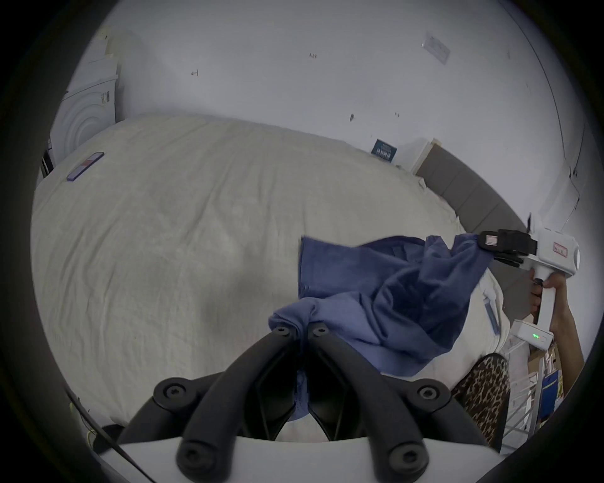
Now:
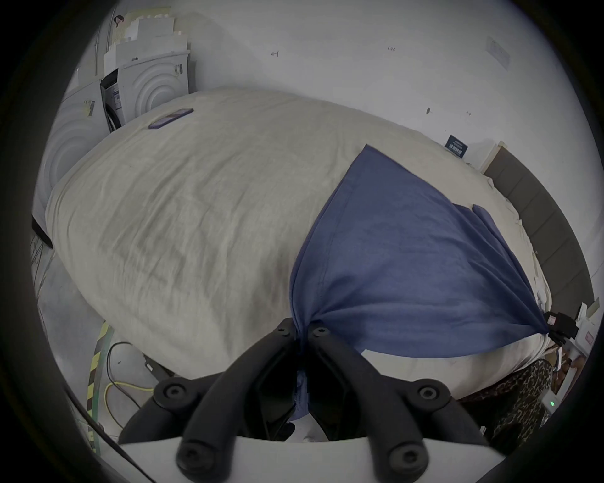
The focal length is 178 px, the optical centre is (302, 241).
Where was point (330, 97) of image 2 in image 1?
[248, 115]
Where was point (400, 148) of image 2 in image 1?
[302, 168]
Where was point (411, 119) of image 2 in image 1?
[333, 128]
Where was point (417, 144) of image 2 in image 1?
[330, 158]
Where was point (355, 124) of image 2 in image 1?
[255, 149]
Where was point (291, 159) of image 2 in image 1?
[157, 220]
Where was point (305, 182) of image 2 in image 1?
[162, 249]
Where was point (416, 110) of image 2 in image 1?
[339, 118]
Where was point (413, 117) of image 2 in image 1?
[335, 126]
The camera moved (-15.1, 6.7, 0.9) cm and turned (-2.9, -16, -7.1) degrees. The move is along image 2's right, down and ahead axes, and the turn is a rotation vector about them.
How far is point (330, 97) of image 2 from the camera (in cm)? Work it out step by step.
Same point in image 1: (248, 115)
Lens distortion: too large to triangulate
Estimated depth ≈ 83.8 cm
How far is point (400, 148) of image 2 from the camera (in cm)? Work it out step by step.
Same point in image 1: (302, 168)
Lens distortion: too large to triangulate
Estimated depth ≈ 46.7 cm
